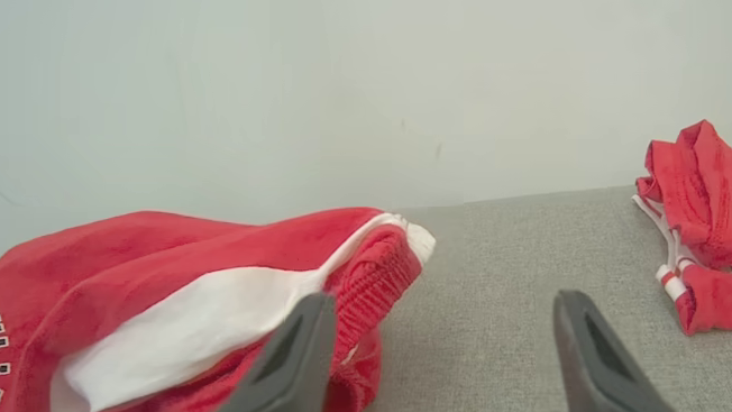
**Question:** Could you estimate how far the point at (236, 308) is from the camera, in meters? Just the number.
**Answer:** 0.194

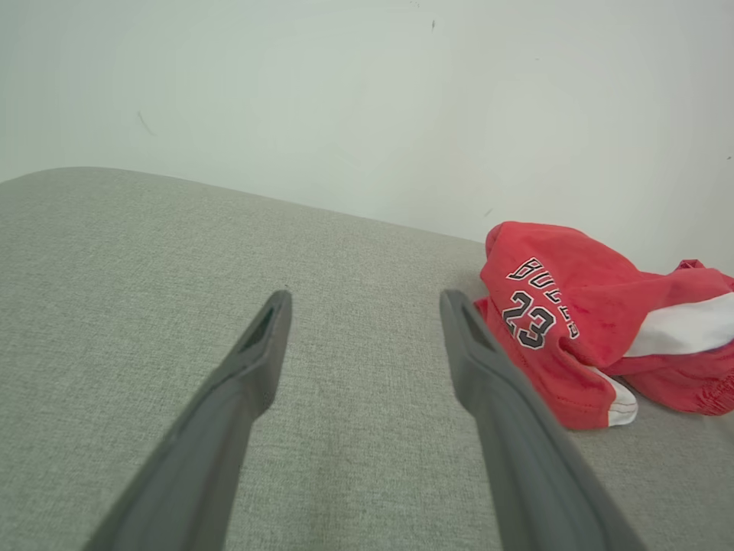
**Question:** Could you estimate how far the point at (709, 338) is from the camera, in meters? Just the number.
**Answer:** 0.222

